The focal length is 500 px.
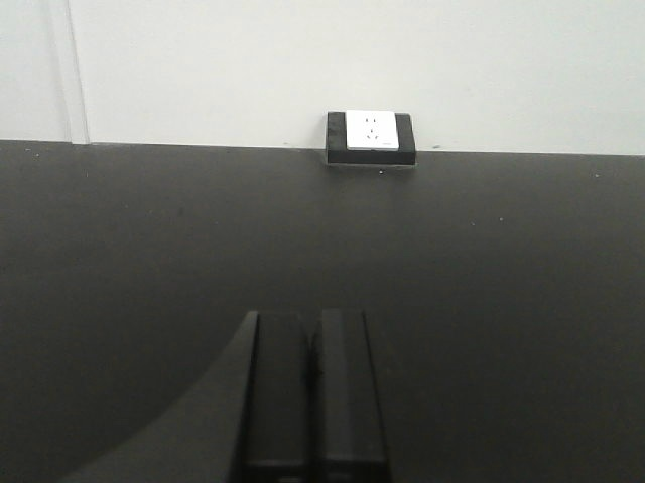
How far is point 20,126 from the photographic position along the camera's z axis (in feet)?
2.901

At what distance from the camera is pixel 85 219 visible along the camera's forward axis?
1.968ft

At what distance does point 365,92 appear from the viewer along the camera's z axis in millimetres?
865

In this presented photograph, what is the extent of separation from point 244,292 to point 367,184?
337mm

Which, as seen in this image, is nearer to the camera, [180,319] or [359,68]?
[180,319]

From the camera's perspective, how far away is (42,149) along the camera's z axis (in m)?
0.850

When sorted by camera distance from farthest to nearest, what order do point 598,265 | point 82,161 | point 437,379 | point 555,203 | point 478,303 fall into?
point 82,161, point 555,203, point 598,265, point 478,303, point 437,379

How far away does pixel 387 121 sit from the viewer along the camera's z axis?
2.795 feet

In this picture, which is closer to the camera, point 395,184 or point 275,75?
point 395,184

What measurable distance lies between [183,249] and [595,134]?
76.0 centimetres

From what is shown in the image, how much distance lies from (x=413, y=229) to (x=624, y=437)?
31.5 cm

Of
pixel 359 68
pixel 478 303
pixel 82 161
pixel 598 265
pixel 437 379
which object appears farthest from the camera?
pixel 359 68

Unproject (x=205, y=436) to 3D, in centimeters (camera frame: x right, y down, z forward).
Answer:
(-1.6, 3.2, 7.3)

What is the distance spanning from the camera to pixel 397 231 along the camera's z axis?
1.945 ft

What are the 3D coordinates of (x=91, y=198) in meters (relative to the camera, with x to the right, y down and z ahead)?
(-0.290, -0.027, 0.658)

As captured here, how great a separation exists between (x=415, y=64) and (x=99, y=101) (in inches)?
21.54

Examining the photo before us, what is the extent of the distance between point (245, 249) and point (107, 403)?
9.21 inches

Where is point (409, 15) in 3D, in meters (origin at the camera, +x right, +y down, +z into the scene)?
(0.158, -0.331, 0.816)

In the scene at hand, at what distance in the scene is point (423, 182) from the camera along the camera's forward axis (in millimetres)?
754

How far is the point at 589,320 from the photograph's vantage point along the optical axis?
440 mm

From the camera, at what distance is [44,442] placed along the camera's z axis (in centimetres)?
30.7

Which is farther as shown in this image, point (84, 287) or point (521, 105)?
point (521, 105)

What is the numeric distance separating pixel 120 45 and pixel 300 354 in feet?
2.818
